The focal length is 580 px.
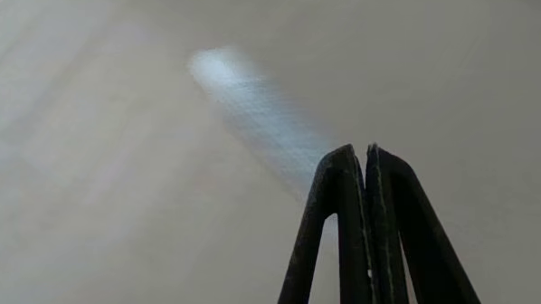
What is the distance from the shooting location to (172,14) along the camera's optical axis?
0.737 feet

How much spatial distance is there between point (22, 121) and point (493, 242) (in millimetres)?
160

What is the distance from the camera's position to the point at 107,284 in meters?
0.172

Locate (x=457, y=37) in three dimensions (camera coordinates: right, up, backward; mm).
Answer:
(66, 40, -204)

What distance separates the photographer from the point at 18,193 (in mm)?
190

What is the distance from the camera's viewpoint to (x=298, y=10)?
8.66 inches

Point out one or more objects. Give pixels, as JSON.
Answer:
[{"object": "tube", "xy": [259, 116]}]

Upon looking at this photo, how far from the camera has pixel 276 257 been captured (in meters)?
0.172

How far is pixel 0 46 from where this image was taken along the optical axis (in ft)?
0.743

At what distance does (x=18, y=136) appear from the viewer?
202 millimetres

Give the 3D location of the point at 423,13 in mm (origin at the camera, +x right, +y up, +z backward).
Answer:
(56, 51, -211)

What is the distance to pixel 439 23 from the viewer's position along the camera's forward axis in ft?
0.682

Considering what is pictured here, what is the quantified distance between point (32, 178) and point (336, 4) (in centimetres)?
12.2

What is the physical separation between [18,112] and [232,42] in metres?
0.078

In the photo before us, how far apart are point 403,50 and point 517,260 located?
81mm
